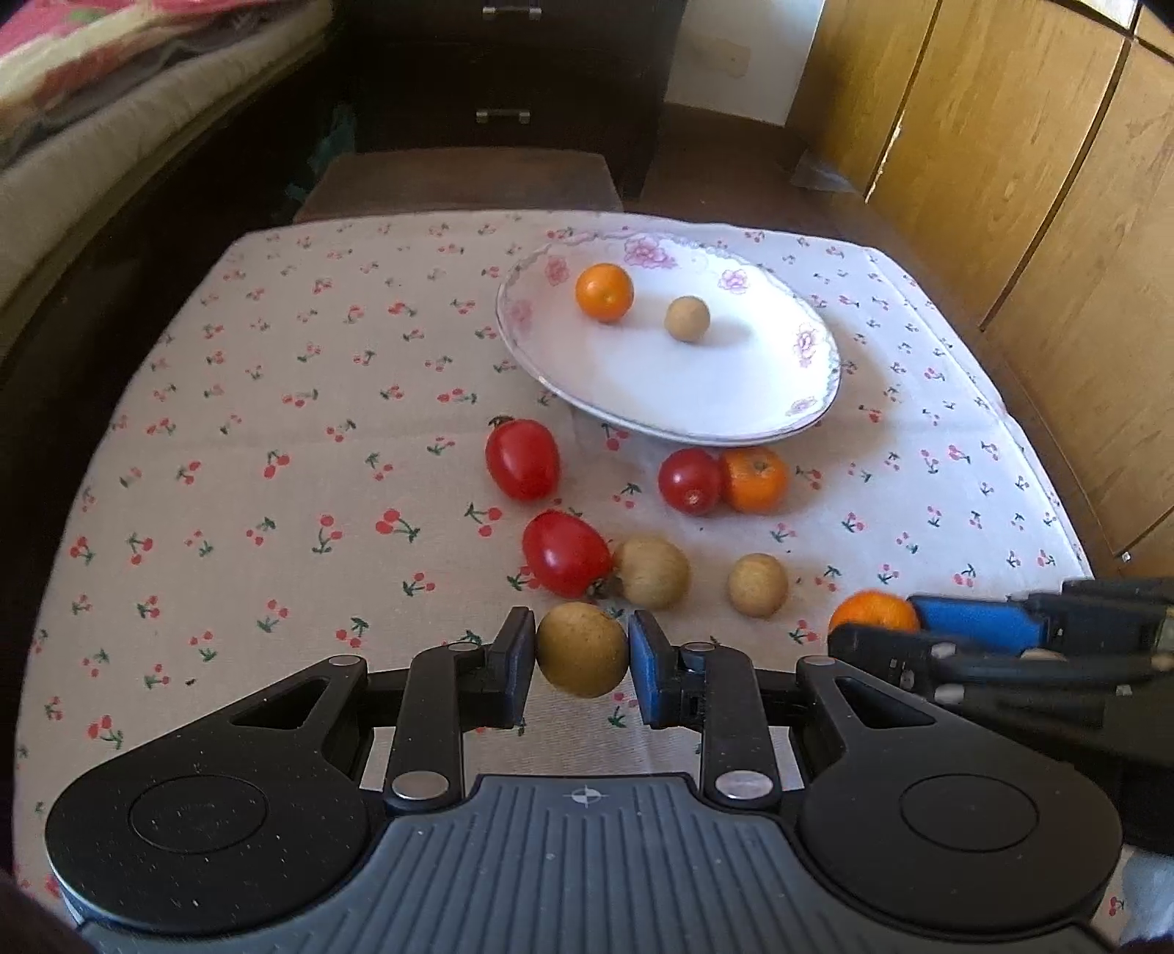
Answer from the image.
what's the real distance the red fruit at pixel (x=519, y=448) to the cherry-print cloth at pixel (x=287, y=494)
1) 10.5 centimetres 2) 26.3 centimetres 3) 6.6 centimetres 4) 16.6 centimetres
1) 10.5 centimetres
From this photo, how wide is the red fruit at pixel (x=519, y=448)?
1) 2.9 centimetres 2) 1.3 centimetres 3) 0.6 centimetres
1) 2.9 centimetres
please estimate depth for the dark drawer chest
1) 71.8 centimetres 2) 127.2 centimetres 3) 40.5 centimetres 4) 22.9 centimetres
1) 71.8 centimetres
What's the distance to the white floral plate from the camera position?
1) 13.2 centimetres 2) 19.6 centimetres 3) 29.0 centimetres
3) 29.0 centimetres
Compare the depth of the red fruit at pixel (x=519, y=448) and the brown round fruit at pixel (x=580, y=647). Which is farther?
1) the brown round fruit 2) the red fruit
2) the red fruit
